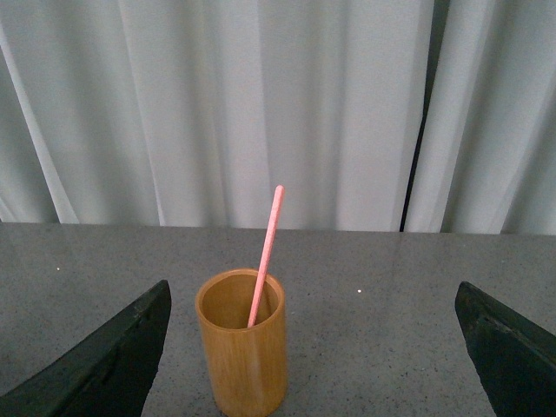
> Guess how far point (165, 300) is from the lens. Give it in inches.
3.8
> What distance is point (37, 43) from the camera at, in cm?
51.2
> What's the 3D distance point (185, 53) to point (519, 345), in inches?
21.6
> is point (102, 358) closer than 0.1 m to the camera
yes
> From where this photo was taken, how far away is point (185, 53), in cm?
51.4
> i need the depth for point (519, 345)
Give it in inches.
3.0
